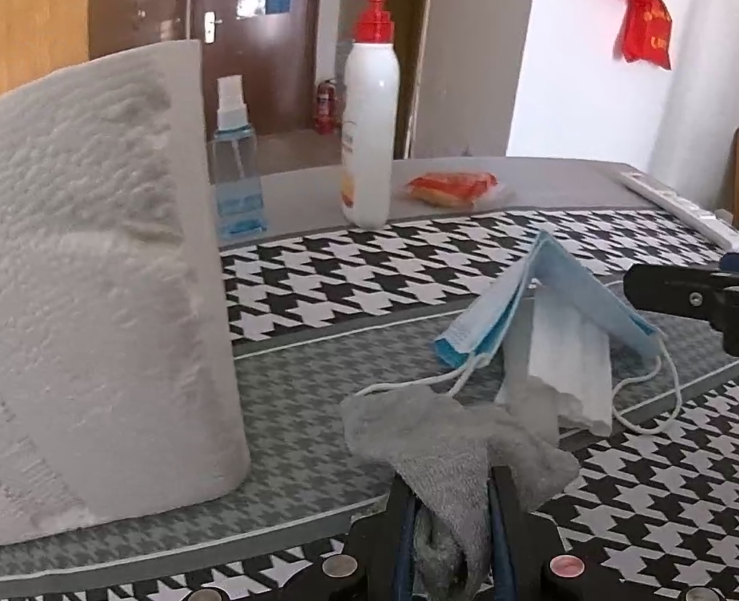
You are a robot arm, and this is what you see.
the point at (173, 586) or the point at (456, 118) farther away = point at (456, 118)
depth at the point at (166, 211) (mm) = 105
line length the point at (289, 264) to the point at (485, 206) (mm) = 195
